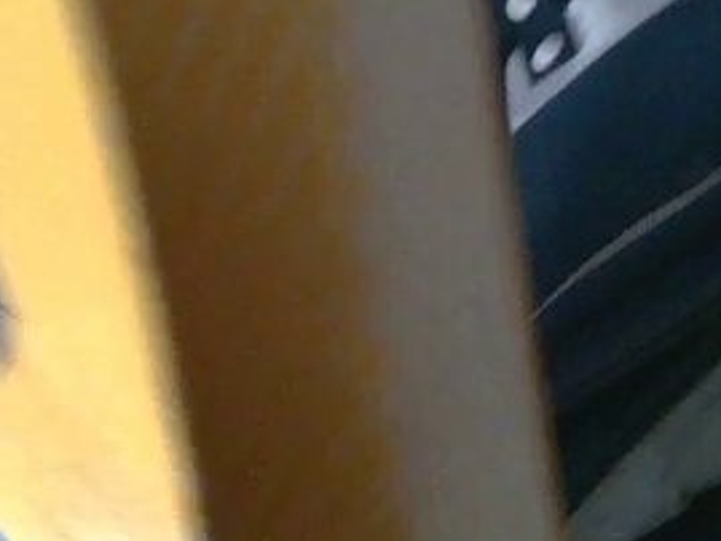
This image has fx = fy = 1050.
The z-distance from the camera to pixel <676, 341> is 10.6 inches.
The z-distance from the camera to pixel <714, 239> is 11.3 inches.
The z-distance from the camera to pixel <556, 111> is 15.3 inches.
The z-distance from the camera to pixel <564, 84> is 15.8 inches.
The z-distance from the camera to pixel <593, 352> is 11.2 inches.
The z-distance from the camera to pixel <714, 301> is 10.6 inches.
